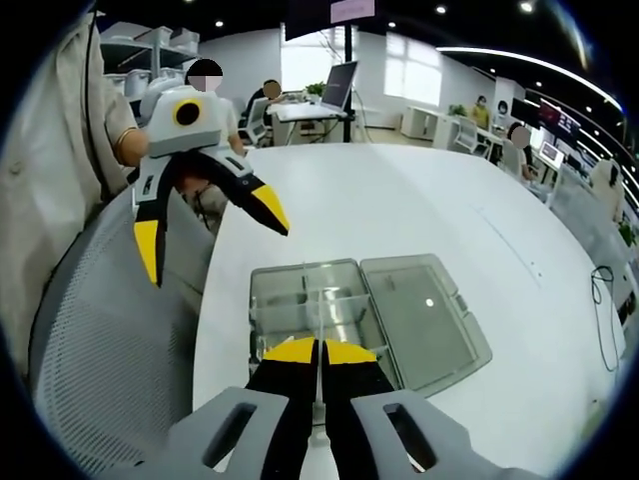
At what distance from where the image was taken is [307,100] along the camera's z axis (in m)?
2.76

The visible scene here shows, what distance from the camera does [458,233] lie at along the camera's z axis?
344 millimetres

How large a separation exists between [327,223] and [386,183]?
225 mm

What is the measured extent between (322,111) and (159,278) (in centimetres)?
92.1

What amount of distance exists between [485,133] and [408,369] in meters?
3.71

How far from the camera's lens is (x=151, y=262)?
0.347 ft

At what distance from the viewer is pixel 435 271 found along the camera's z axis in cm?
24.3

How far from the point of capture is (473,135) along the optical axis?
2306 millimetres

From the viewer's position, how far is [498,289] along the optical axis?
0.793ft

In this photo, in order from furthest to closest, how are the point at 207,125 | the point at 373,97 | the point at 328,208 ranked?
the point at 373,97 > the point at 328,208 > the point at 207,125

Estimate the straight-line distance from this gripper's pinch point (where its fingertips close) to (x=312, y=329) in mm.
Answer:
97

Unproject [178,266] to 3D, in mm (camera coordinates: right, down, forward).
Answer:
(-232, 36, 288)

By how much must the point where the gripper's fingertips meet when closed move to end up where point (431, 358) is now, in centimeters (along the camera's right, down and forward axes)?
(10.4, 4.9, 3.7)

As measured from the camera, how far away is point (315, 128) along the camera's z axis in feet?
10.85

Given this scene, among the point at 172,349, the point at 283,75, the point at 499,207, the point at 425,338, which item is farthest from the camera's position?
the point at 283,75

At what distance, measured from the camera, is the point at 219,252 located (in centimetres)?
30.8

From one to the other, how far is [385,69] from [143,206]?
5348mm

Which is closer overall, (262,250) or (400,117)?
(262,250)

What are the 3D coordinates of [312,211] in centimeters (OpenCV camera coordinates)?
(-1.6, -6.1, 38.7)

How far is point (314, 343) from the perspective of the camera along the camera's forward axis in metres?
0.10

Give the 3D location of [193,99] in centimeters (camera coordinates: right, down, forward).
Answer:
(-10.9, -12.4, 12.4)

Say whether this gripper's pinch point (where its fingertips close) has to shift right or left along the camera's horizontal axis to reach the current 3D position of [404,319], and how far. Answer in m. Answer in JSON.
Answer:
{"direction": "right", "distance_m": 0.084}

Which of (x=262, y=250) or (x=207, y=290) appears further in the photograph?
(x=262, y=250)

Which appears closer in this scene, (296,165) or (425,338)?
(425,338)

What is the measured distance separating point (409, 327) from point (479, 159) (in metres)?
1.11

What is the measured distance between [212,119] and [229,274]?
0.662ft

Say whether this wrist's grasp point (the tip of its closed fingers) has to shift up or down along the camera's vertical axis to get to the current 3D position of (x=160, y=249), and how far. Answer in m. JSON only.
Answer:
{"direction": "up", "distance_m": 0.058}
